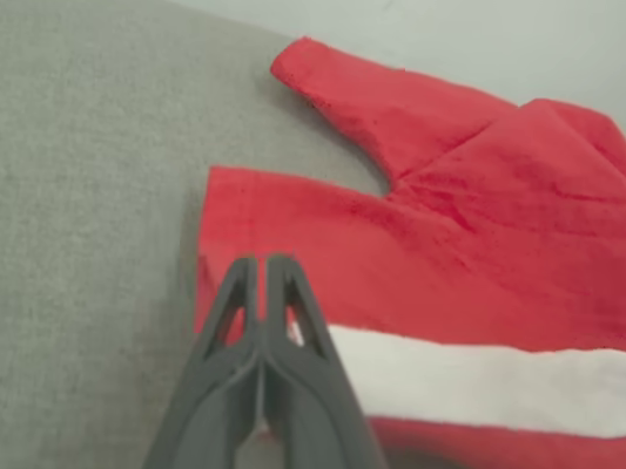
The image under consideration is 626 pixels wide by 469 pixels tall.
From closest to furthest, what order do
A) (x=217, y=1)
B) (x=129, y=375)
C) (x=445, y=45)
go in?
(x=129, y=375) < (x=217, y=1) < (x=445, y=45)

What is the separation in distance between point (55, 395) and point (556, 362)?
159 millimetres

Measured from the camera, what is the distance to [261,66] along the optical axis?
0.320 metres

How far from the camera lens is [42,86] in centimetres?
22.6

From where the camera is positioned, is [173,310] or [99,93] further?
[99,93]

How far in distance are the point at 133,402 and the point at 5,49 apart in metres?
0.173

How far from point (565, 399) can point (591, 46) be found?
56.7 centimetres

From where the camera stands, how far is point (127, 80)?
0.253 meters

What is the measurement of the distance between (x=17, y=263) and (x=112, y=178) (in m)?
0.052

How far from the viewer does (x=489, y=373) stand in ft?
0.614

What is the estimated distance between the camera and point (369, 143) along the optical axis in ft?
0.929

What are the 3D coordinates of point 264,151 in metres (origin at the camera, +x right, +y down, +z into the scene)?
(-0.022, -0.037, 0.255)

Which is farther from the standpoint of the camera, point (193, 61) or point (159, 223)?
point (193, 61)

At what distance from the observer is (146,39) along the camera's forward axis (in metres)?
0.290

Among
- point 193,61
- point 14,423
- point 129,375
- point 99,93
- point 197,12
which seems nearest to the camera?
point 14,423

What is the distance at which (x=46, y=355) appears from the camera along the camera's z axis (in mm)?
148

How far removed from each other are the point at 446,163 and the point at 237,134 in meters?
0.100

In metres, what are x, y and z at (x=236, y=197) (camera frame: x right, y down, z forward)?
(-0.028, -0.014, 0.210)

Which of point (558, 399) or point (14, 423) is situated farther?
point (558, 399)

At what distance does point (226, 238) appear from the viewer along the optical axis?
0.635ft

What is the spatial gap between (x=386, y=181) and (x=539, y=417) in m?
0.131

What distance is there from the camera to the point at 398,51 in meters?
0.596

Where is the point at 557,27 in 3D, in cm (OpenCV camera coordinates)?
(25.4, -21.7, 62.0)
